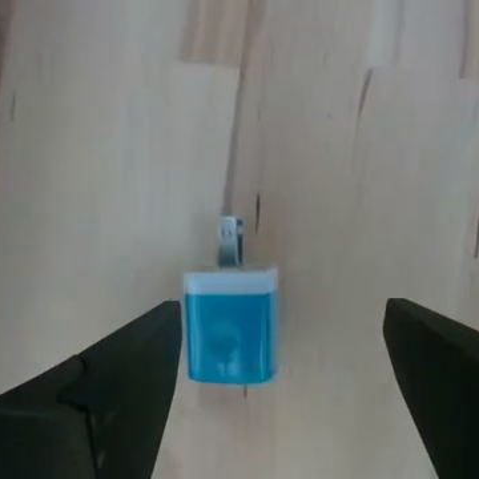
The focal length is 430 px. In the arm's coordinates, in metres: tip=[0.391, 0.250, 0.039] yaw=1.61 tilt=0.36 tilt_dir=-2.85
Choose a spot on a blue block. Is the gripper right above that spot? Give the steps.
Blue block: pixel (230, 294)
Spot straight below the gripper: (291, 296)
Gap right in the image ≈ -0.018 m
Gap up in the image ≈ 0.005 m
Image right, in the arm's axes = (cos(yaw), sin(yaw)) = (cos(1.61), sin(1.61)) = (-0.039, 0.999)
Image up, in the arm's axes = (-sin(yaw), cos(yaw)) = (-0.999, -0.039)
Move = gap right × image right + gap up × image up = -0.018 × (-0.039, 0.999) + 0.005 × (-0.999, -0.039) = (-0.004, -0.018) m
New position = tip + move = (0.391, 0.250) + (-0.004, -0.018) = (0.387, 0.232) m
Distance to move = √((-0.004)² + (-0.018)²) = 0.018 m
Lined up (within 0.02 m)? 0.018 < 0.02, so yes
